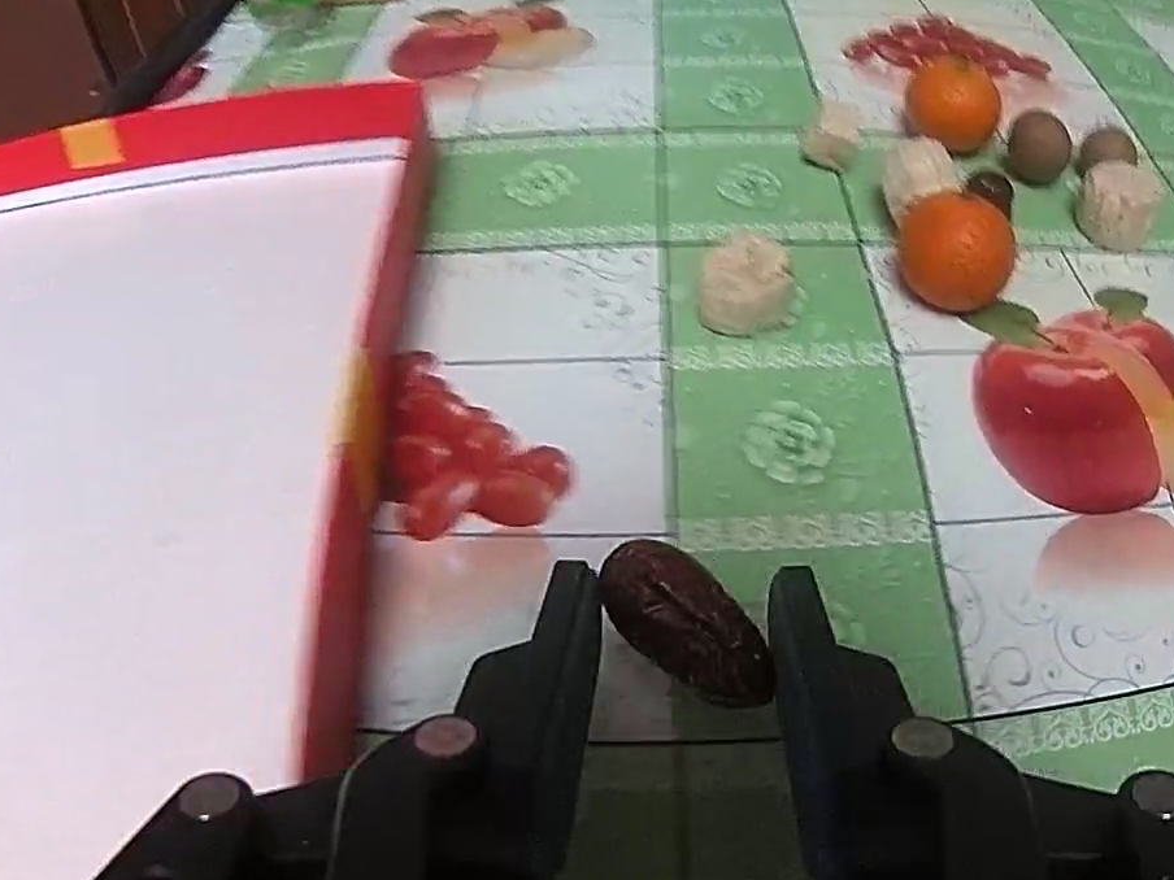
Operator: To get to the red box at <382, 334> in this view, which way must the dark red date slide, left or right?
Robot: left
Operator: is the dark red date down or up from the red box at <382, 334> in the photo? one word answer
Robot: down
Operator: Is the dark red date too wide to fit in a gripper that opens to 4 cm?
Robot: no
